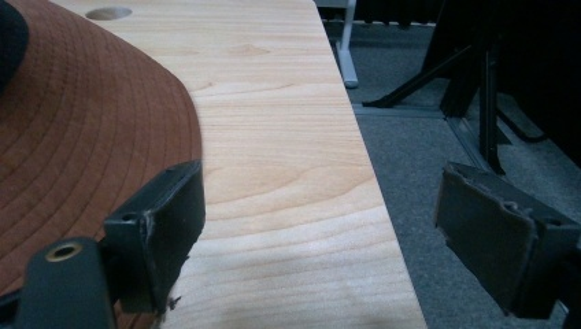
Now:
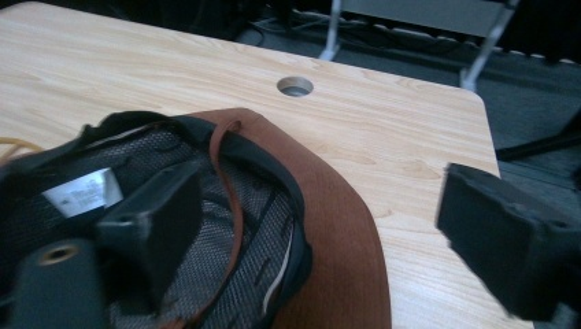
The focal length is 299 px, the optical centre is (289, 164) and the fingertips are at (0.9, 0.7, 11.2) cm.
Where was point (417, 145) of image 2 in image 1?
[245, 35]
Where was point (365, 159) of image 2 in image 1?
[187, 52]
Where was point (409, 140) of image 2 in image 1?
[236, 33]
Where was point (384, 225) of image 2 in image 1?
[202, 94]
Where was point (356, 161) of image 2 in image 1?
[177, 54]
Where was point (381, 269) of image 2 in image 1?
[192, 125]
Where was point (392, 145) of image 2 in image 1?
[218, 39]
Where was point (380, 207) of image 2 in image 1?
[199, 82]
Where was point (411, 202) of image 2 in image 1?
[236, 73]
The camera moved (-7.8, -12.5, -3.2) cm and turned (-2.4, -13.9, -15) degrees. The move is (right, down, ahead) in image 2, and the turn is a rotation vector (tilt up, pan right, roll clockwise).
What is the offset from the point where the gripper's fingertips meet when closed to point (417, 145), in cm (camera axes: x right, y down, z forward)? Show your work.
Same point in image 1: (245, 35)
Lens distortion: small
Without the rotation = (245, 35) rotated by (2.4, 13.9, 15) degrees = (355, 21)
Parallax in y = 21 - 145 = -124 px
Pixels from centre = 21 - 164 = -143 px
Depth = (focal length × move down - pixels from centre × move ahead) / parallax = (299 × (-12.5) - (-143) × (-3.2)) / (-124) = (-3737.5 - 457.6) / (-124) = -4195.1 / (-124) = 33.8 cm
Right of the camera = (x - centre x) × depth / focal length = (417 - 289) × 33.8 / 299 = 14.5 cm
Down from the camera = (y - centre y) × depth / focal length = (145 - 164) × 33.8 / 299 = -2.1 cm
Offset = (right, down, depth) - fingertips = (14.5, -2.1, 33.8) - (0.9, 0.7, 11.2) = (13.6, -2.8, 22.6) cm
Would the fingertips close on that exact spot? no
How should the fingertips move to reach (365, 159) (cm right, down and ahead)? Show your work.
Same point in image 1: (187, 52)
Lens distortion: small
Without the rotation = (187, 52) rotated by (2.4, 13.9, 15) degrees = (294, 29)
Parallax in y = 29 - 159 = -130 px
Pixels from centre = 29 - 164 = -135 px
Depth = (focal length × move down - pixels from centre × move ahead) / parallax = (299 × (-12.5) - (-135) × (-3.2)) / (-130) = (-3737.5 - 432) / (-130) = -4169.5 / (-130) = 32.1 cm
Right of the camera = (x - centre x) × depth / focal length = (365 - 289) × 32.1 / 299 = 8.2 cm
Down from the camera = (y - centre y) × depth / focal length = (159 - 164) × 32.1 / 299 = -0.5 cm
Offset = (right, down, depth) - fingertips = (8.2, -0.5, 32.1) - (0.9, 0.7, 11.2) = (7.3, -1.2, 20.9) cm
Would the fingertips close on that exact spot? no
